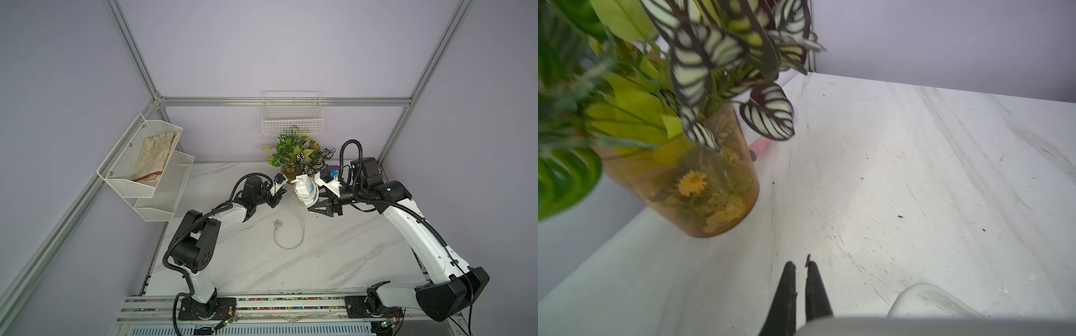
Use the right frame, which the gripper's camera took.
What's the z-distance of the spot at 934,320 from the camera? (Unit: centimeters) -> 19.3 cm from the camera.
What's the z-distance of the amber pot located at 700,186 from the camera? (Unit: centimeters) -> Roughly 21.6 cm.
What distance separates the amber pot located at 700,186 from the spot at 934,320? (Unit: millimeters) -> It's about 282 mm.
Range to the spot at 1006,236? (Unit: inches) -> The spot at 1006,236 sits about 9.3 in away.
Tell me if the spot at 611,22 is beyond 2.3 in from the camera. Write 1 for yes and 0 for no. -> 1
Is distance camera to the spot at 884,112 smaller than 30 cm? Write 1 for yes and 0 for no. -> 0
